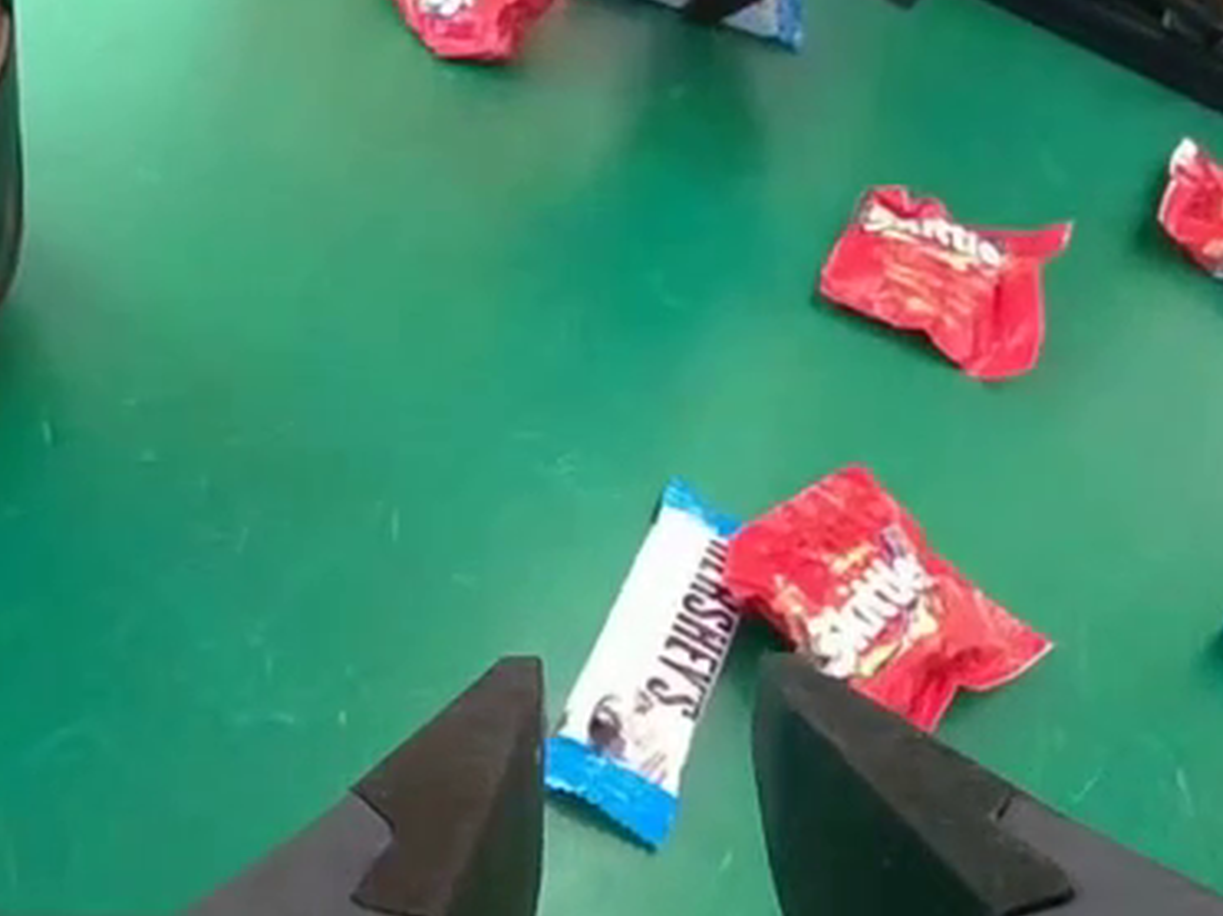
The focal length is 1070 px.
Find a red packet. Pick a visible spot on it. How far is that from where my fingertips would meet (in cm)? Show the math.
Where the fingertips would meet: pixel (663, 710), depth ≈ 11.0 cm
Red packet: pixel (881, 614), depth ≈ 26.6 cm
Forward = object depth - fingertip depth = 26.6 - 11.0 = 15.6 cm
Right of the fingertips ≈ 6.9 cm
Down from the fingertips ≈ 0.4 cm
Total distance = sqrt(forward^2 + right^2 + down^2) = sqrt(15.6^2 + 6.9^2 + 0.4^2) = 17.1 cm
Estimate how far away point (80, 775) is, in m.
0.213
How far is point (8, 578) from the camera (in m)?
0.232
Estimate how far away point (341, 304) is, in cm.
30.0
